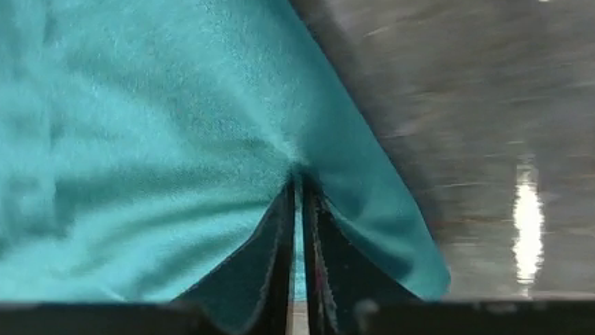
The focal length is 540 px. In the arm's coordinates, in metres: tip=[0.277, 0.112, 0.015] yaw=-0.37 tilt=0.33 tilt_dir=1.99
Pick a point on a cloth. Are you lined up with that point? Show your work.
Cloth: pixel (76, 76)
Going straight down, the gripper lands at: (299, 206)
Offset right in the image ≈ -0.059 m
Offset up in the image ≈ 0.034 m
Image right, in the arm's axes = (cos(yaw), sin(yaw)) = (cos(-0.37), sin(-0.37)) = (0.932, -0.362)
Image up, in the arm's axes = (-sin(yaw), cos(yaw)) = (0.362, 0.932)
Move = offset right × image right + offset up × image up = -0.059 × (0.932, -0.362) + 0.034 × (0.362, 0.932) = (-0.043, 0.053) m
New position = tip + move = (0.277, 0.112) + (-0.043, 0.053) = (0.234, 0.165) m
Distance to move = √((-0.043)² + 0.053²) = 0.068 m
Lined up (within 0.02 m)? 0.068 ≥ 0.02, so no
